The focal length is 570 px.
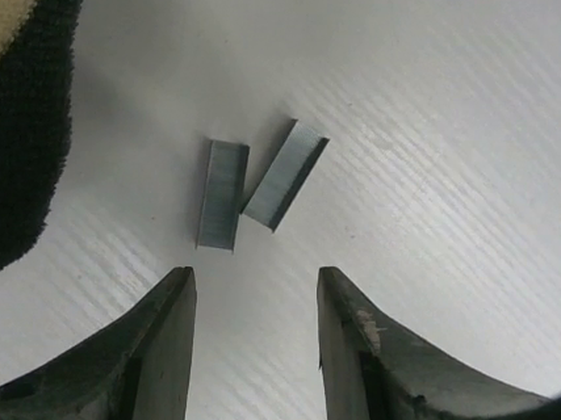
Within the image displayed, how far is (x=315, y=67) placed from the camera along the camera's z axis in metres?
0.185

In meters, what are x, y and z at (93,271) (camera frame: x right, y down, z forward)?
(-0.063, 0.021, 0.190)

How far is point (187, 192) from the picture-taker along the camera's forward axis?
0.619ft

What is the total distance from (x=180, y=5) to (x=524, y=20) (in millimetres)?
113

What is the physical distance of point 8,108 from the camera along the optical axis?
0.322 feet

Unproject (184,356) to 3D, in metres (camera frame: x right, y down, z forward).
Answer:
(-0.021, 0.032, 0.123)

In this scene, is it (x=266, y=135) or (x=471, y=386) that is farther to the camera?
(x=266, y=135)

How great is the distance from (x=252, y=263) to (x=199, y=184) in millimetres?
33

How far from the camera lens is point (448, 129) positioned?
19.3cm

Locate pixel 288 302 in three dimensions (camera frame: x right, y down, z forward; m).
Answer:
(0.003, 0.032, 0.198)

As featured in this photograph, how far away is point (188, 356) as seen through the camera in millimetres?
134

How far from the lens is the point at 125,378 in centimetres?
7.7

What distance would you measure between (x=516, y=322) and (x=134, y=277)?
13.7cm

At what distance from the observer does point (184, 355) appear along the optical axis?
12.3 centimetres

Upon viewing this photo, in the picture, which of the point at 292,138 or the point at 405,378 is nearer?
the point at 405,378

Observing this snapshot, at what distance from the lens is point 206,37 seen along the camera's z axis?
0.593ft

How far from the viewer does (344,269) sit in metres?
0.198

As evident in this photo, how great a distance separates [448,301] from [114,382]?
0.153 metres

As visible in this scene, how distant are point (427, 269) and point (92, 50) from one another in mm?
134

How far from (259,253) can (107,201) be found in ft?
0.177

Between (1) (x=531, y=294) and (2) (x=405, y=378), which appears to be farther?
(1) (x=531, y=294)
